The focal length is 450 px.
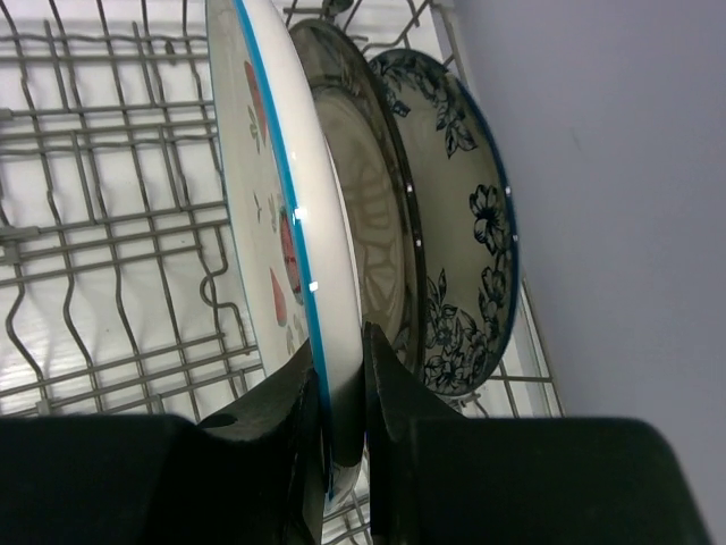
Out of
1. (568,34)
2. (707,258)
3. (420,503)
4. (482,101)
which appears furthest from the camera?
(482,101)

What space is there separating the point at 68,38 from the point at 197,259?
18.8cm

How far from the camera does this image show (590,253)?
1.387ft

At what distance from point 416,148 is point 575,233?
242mm

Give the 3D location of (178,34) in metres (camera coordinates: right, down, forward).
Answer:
(-0.154, -0.199, 0.366)

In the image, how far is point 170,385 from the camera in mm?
319

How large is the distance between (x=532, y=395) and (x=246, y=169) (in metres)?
0.351

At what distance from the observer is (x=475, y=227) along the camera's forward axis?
240 millimetres

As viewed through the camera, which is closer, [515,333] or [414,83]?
[414,83]

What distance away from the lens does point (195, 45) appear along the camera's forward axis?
1.216 feet

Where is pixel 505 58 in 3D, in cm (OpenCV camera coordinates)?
(14.8, -22.9, 47.0)

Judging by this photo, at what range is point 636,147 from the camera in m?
0.368

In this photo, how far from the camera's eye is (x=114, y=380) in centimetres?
30.6

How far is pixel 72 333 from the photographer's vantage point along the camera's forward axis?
30.1 centimetres

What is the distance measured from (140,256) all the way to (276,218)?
0.164 metres

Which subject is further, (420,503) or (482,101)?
(482,101)

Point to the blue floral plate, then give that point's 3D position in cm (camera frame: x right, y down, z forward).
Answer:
[471,216], at (5.7, -3.2, 24.1)

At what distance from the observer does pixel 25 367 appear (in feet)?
0.949
